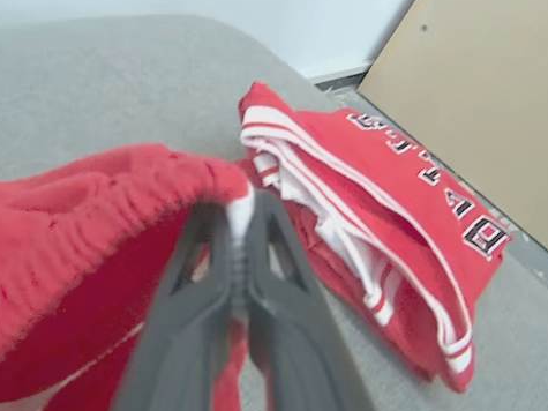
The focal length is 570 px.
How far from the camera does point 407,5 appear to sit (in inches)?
48.72

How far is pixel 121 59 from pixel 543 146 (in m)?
0.96

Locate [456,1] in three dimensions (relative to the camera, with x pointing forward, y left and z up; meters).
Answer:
(1.157, -0.370, 0.415)

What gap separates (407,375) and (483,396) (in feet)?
0.19

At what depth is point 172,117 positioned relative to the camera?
14.57 inches

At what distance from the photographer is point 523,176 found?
1.16 meters

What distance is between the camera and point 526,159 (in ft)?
3.78

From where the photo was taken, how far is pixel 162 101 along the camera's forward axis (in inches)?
15.02

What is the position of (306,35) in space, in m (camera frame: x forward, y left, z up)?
(1.032, -0.060, 0.315)

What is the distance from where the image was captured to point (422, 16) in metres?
1.20

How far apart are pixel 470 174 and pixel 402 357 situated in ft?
3.19

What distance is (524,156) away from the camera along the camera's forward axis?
1.15 m

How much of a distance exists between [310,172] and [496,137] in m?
0.98

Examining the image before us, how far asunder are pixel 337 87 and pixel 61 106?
1.00 meters

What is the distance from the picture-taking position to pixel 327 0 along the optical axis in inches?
39.40

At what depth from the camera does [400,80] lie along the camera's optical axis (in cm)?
125.2

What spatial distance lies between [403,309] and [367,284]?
0.82 inches

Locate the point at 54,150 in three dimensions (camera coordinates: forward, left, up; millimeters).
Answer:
(288, 117, 29)
